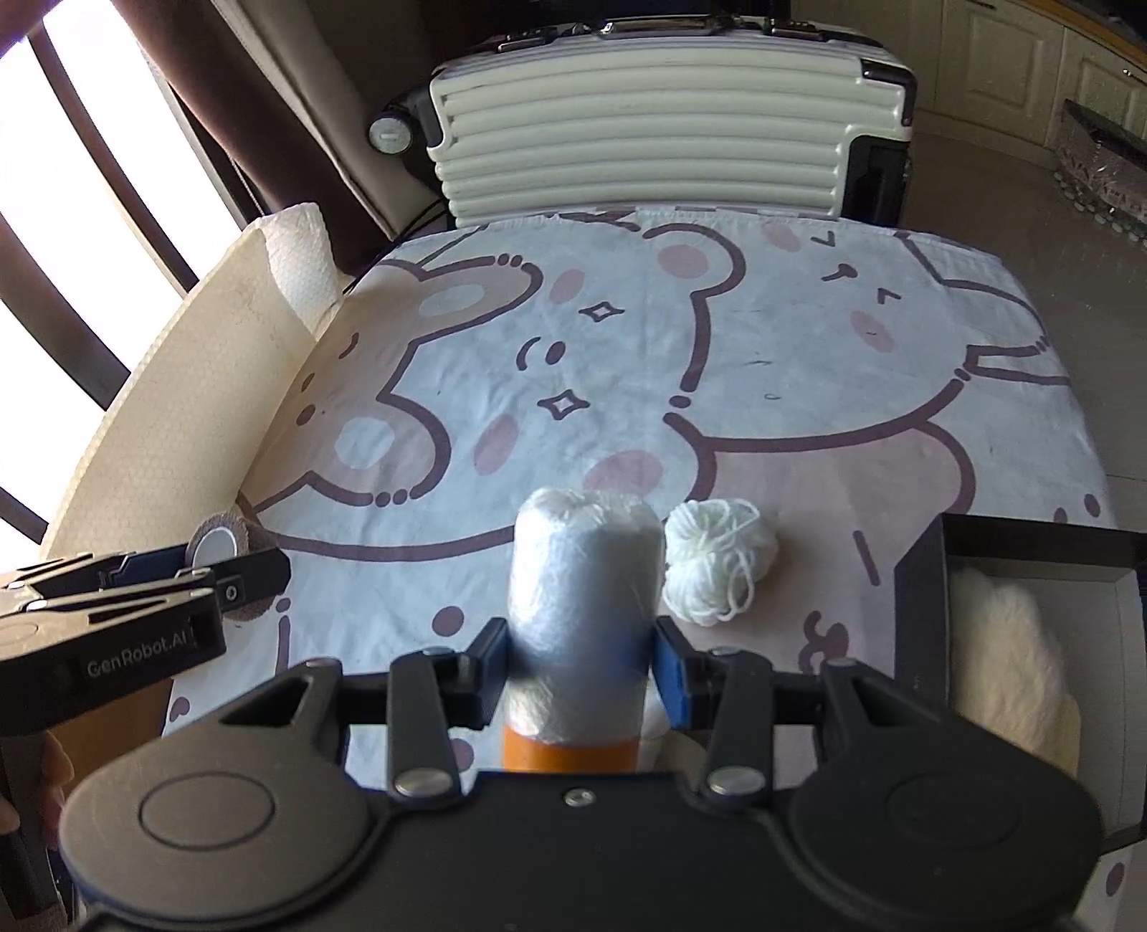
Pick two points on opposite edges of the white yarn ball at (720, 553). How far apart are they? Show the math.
True span: about 6.4 cm
Endpoints: (718, 622), (722, 499)
Span in pixels = sqrt((722 - 718)^2 + (622 - 499)^2) = 123 px
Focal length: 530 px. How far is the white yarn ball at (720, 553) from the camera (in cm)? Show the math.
Depth = focal length * true span / span in pixels = 530 * 6.4 / 123 = 27.6 cm
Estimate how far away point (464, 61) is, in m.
0.409
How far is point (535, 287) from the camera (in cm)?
46.3
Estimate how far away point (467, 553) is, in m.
0.336
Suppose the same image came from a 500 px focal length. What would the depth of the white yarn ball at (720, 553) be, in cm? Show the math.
Depth = focal length * true span / span in pixels = 500 * 6.4 / 123 = 26.0 cm
